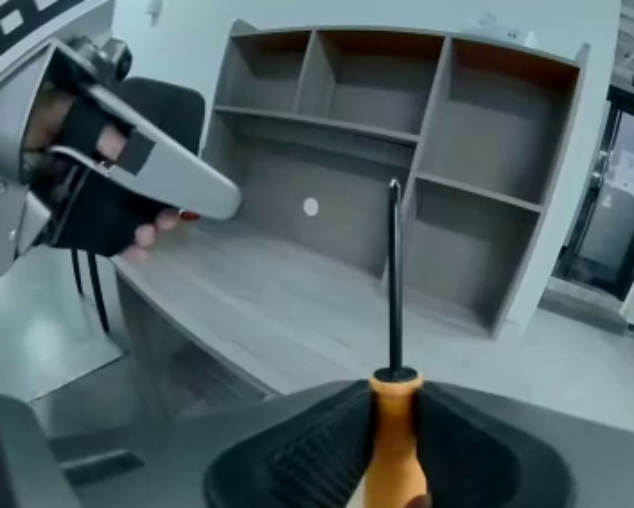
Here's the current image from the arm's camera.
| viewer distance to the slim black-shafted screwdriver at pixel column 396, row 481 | 9.6 centimetres. |
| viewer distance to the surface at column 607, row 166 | 170.8 centimetres. |
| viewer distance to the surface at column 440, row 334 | 45.3 centimetres. |
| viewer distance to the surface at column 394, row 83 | 56.7 centimetres. |
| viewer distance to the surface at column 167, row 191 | 13.8 centimetres. |
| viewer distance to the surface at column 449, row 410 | 7.2 centimetres. |
